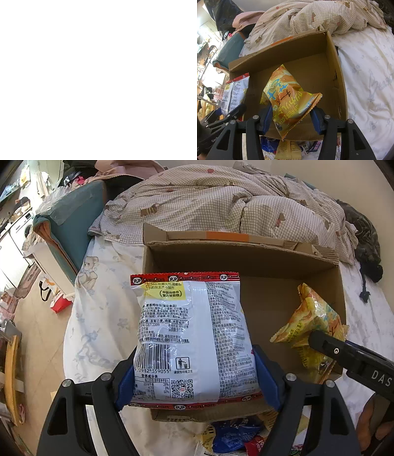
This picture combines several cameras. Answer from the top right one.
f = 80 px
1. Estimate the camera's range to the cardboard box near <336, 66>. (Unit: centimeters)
12.1 centimeters or so.
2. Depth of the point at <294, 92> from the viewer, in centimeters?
It's 9.8 centimeters away.
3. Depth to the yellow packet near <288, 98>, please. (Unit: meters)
0.096 meters or so.
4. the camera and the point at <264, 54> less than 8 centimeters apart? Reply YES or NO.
NO
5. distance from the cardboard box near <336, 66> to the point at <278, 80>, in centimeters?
approx 9.6 centimeters
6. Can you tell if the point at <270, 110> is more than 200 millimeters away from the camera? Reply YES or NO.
NO
